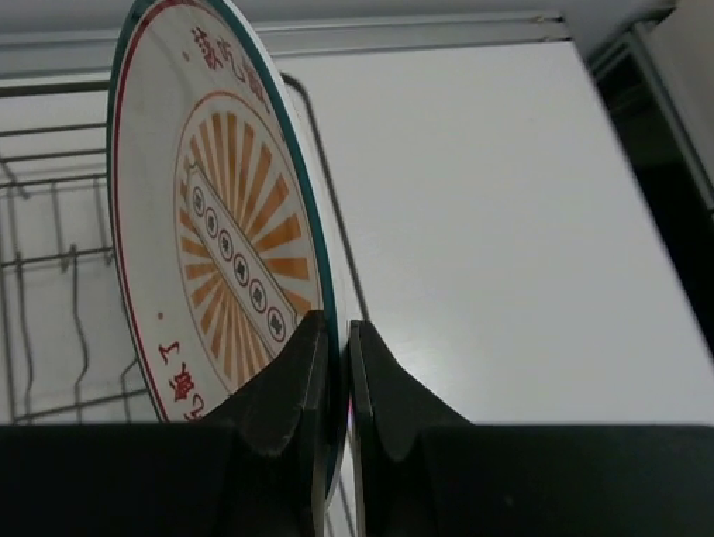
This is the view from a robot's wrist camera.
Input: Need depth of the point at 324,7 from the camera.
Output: about 23.3 inches
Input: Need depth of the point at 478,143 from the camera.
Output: about 22.6 inches
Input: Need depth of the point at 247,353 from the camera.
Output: about 8.5 inches
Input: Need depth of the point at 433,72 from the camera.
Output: about 23.0 inches
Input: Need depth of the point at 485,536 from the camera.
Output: about 1.3 inches
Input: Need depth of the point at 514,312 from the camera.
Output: about 20.6 inches
